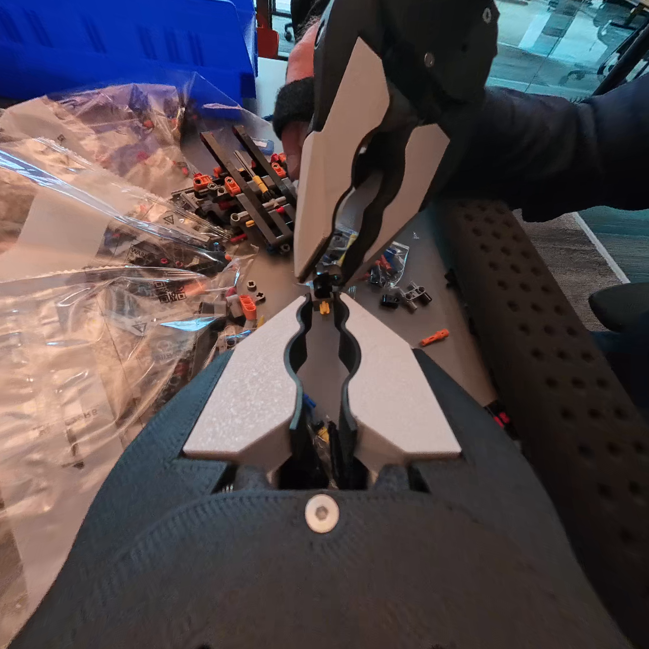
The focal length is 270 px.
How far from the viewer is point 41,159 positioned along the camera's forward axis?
0.192 m

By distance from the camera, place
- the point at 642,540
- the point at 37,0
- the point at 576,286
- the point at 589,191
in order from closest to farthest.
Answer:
1. the point at 642,540
2. the point at 37,0
3. the point at 589,191
4. the point at 576,286

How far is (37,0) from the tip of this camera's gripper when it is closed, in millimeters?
379

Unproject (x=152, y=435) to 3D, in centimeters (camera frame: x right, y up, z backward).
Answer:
(-4.2, -2.7, -6.7)

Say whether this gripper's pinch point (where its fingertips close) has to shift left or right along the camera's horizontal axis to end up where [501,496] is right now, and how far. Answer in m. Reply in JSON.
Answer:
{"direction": "right", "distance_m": 0.036}

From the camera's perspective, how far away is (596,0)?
9.635 feet

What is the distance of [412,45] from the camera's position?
120mm

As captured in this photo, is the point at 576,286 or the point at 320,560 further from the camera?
the point at 576,286

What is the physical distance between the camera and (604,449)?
17.2 centimetres

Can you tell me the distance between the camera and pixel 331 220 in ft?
0.425

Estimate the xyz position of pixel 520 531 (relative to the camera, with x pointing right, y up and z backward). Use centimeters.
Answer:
(3.6, -3.8, -5.0)

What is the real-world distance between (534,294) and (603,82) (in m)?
0.534

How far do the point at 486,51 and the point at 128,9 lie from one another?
32.1cm

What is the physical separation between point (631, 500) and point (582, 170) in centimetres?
32.3

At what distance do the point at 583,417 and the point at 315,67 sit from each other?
25.4 cm

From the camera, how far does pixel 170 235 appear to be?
0.209 metres

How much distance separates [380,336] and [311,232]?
64mm

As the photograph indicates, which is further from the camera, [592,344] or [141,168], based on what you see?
[141,168]

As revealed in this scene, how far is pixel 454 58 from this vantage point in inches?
5.11

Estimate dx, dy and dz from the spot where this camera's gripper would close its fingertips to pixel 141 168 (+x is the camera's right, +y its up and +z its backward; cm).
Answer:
(-17.2, 13.1, -10.5)

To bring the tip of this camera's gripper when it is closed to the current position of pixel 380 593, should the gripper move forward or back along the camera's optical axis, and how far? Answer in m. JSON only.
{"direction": "back", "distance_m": 0.111}

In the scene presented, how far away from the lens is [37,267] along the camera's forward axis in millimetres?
170

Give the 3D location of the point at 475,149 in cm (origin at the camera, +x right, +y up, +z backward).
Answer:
(15.0, 17.4, -27.1)

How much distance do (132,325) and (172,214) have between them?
0.340 ft

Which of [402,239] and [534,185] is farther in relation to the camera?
[534,185]

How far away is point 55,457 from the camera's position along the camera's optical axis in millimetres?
123

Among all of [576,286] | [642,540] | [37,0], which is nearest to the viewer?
[642,540]
